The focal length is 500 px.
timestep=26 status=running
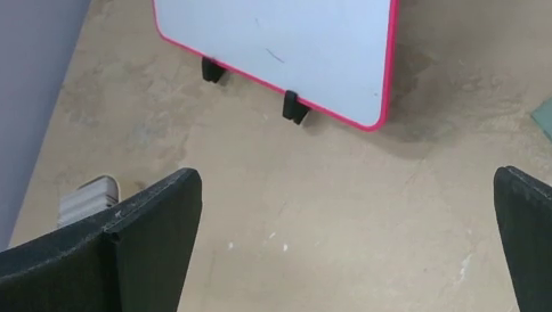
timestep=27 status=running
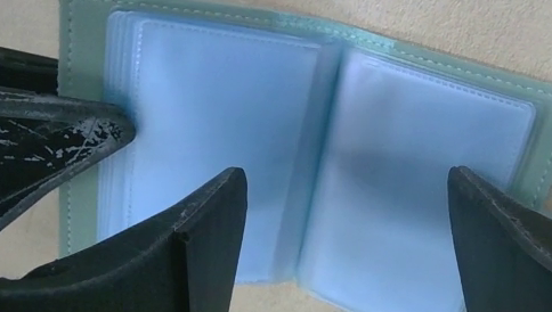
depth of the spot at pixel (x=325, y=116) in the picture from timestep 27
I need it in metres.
Roughly 0.166m.
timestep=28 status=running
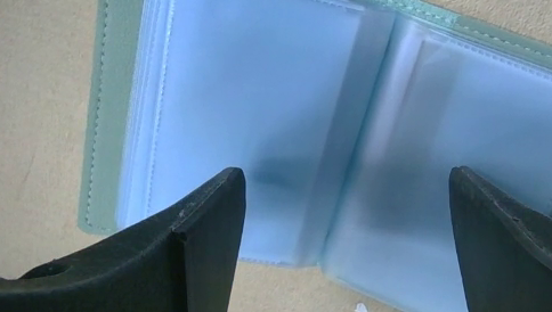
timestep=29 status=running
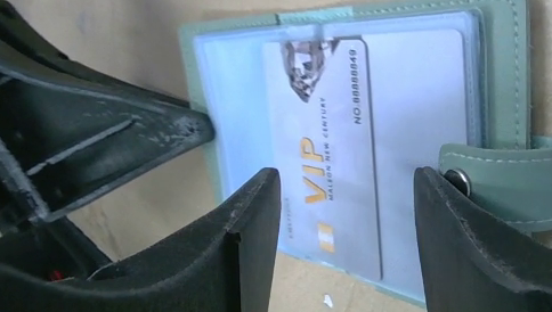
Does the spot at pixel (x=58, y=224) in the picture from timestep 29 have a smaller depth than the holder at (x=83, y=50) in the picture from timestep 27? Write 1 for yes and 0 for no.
0
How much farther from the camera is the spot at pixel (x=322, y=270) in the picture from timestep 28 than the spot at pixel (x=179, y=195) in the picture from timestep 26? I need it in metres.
0.050m.
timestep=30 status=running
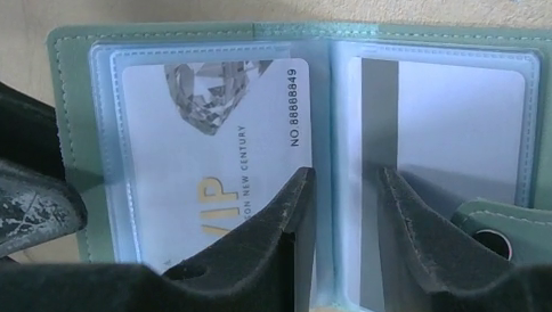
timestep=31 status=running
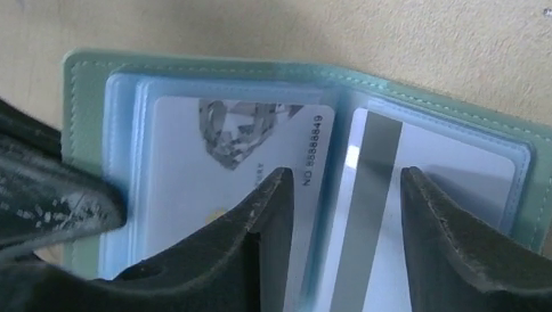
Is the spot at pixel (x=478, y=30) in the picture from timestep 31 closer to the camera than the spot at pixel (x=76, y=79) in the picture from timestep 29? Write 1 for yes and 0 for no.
1
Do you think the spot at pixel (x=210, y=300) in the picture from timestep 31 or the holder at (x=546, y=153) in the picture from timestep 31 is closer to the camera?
The spot at pixel (x=210, y=300) in the picture from timestep 31.
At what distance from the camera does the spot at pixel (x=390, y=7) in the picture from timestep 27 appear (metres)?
Roughly 0.151m.
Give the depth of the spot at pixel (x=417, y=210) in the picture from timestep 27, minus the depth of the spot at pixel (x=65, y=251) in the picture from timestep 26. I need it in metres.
0.071m.
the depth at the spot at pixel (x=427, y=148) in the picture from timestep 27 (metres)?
Roughly 0.153m.
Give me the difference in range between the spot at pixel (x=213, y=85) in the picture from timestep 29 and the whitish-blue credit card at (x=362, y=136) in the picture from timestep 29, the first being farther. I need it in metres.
Roughly 0.057m.
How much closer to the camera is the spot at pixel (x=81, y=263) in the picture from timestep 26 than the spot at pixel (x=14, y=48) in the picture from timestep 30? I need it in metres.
0.204m.
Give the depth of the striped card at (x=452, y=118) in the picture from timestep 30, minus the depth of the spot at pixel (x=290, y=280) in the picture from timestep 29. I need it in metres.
-0.105m.
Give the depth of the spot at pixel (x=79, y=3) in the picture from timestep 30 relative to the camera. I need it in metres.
Roughly 0.244m.
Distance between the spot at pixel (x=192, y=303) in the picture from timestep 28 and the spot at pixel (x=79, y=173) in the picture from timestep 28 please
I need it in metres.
Roughly 0.142m.
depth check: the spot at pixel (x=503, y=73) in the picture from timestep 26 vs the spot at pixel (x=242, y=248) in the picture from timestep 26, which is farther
The spot at pixel (x=242, y=248) in the picture from timestep 26.
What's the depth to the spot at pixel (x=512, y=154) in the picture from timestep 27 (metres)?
Roughly 0.143m.
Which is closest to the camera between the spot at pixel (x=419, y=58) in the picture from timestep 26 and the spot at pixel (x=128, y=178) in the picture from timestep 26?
The spot at pixel (x=419, y=58) in the picture from timestep 26.
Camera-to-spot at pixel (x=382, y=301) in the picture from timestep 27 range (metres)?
Roughly 0.182m.
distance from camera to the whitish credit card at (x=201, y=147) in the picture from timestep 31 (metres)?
Roughly 0.147m.
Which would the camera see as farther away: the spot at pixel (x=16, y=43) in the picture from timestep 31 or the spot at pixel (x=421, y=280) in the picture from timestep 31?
The spot at pixel (x=16, y=43) in the picture from timestep 31.
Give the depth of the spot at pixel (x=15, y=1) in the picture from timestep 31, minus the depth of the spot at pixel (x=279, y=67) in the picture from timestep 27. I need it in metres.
0.163m.
